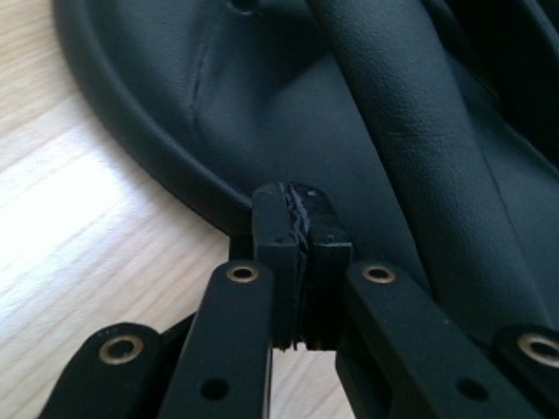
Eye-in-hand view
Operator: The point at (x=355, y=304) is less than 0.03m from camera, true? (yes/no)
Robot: no
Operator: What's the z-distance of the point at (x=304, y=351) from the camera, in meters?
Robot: 0.131
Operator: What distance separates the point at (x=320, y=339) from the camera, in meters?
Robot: 0.087
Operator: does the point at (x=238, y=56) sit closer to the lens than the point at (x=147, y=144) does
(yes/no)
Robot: no
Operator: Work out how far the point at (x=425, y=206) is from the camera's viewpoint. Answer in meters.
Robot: 0.093
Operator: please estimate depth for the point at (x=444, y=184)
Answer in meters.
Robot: 0.090
